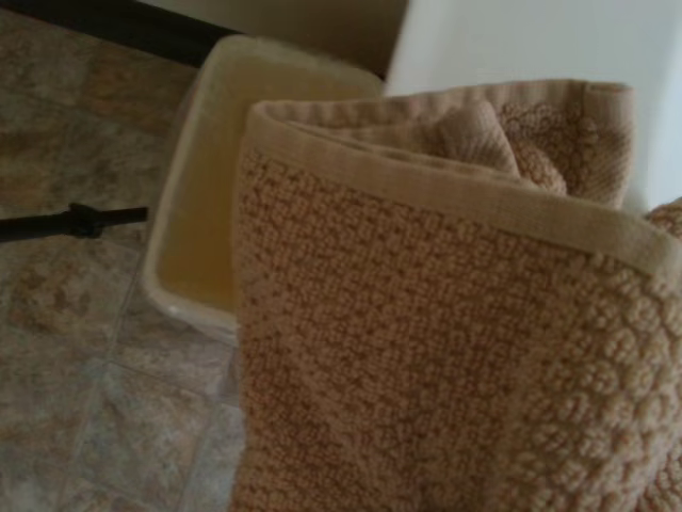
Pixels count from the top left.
Between the spot at (181, 330) and the spot at (213, 211), the nearer to the camera turns out to be the spot at (213, 211).
The depth of the spot at (14, 134) is 114 cm.
The real-world distance between the spot at (181, 330) and the spot at (207, 344) is approximately 5 cm.
From the lens, the spot at (155, 86) is about 114 cm away.
The spot at (192, 155) has a depth from the camera of 76 cm.
The distance from the camera to the spot at (31, 428) is 110 cm.
The camera sees the spot at (207, 344) at a depth of 110 cm.
